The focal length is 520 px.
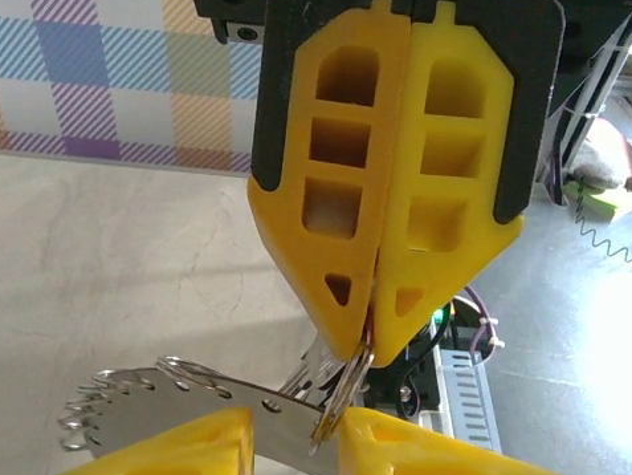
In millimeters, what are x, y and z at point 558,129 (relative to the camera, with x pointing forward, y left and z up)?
(733, -335, 149)

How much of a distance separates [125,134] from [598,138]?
2.410 ft

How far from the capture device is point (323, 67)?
0.092 meters

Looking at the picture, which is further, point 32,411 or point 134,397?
point 32,411

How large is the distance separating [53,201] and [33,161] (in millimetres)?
103

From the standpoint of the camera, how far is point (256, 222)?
97mm

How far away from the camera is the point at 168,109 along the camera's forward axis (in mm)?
756

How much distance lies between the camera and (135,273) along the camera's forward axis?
1.883 ft

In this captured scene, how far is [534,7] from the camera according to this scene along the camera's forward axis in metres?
0.090

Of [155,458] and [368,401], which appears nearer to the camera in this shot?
[155,458]

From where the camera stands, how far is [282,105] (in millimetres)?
92

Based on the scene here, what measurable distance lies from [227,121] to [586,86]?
48.8 centimetres

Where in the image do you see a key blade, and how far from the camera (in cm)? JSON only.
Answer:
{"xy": [207, 400], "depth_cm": 10.9}

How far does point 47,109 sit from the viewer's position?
761 millimetres

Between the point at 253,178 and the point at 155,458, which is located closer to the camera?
the point at 155,458

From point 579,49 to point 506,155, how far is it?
0.057m

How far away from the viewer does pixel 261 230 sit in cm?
9.7

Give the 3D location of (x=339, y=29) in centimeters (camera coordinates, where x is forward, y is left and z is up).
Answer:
(9.0, -0.4, 3.6)
